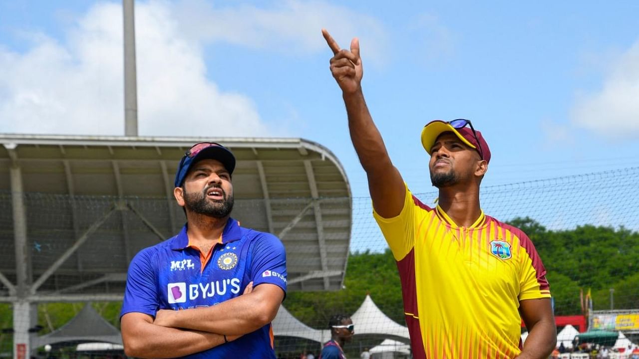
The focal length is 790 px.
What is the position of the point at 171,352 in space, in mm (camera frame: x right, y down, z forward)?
(-512, 602, 2732)

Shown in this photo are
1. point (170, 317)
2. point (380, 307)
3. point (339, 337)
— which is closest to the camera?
point (170, 317)

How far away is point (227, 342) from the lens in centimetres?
278

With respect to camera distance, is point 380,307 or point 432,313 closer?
point 432,313

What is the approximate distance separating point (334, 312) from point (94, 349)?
15168 mm

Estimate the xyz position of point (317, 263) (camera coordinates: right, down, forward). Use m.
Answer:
(-0.05, 1.69, 15.82)

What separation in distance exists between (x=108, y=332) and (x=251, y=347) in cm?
1923

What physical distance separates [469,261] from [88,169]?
40.0ft

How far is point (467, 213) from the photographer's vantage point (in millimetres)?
3043

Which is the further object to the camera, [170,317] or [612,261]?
[612,261]

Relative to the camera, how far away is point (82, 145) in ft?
40.1

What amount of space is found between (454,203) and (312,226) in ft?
39.7

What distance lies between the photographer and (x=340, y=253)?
15633 mm

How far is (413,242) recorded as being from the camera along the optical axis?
2938 mm

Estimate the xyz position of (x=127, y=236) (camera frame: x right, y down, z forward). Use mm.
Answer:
(-3712, 1106, 15219)

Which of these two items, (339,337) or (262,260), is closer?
(262,260)

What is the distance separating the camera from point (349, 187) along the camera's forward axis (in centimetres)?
1426

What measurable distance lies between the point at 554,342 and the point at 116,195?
41.1ft

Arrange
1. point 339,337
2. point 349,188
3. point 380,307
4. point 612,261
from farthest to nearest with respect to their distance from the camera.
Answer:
point 380,307, point 612,261, point 349,188, point 339,337

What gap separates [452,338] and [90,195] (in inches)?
511

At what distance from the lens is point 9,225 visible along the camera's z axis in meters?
14.5

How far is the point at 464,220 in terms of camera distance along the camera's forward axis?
304 centimetres

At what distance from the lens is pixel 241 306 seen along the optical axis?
2.74 meters
